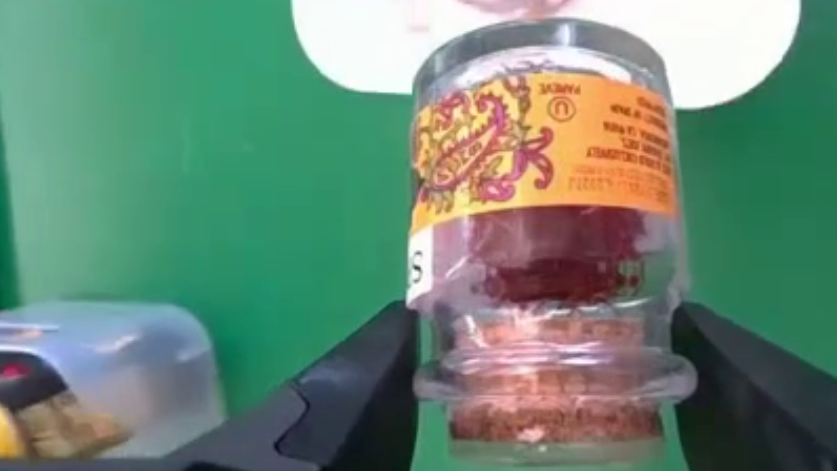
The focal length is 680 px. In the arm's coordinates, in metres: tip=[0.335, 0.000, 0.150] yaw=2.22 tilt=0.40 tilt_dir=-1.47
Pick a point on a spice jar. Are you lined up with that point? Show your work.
Spice jar: pixel (547, 234)
Where the gripper would land: (548, 339)
Offset right in the image ≈ 0.004 m
Offset up in the image ≈ 0.020 m
Image right, in the arm's axes = (cos(yaw), sin(yaw)) = (cos(2.22), sin(2.22)) = (-0.605, 0.797)
Image up, in the arm's axes = (-sin(yaw), cos(yaw)) = (-0.797, -0.605)
Move = offset right × image right + offset up × image up = 0.004 × (-0.605, 0.797) + 0.020 × (-0.797, -0.605) = (-0.018, -0.009) m
Goal = tip + move = (0.335, 0.000) + (-0.018, -0.009) = (0.317, -0.009) m
Distance to move = √((-0.018)² + (-0.009)²) = 0.02012 m
Lined up (within 0.02 m)? 0.02012 ≥ 0.02, so no
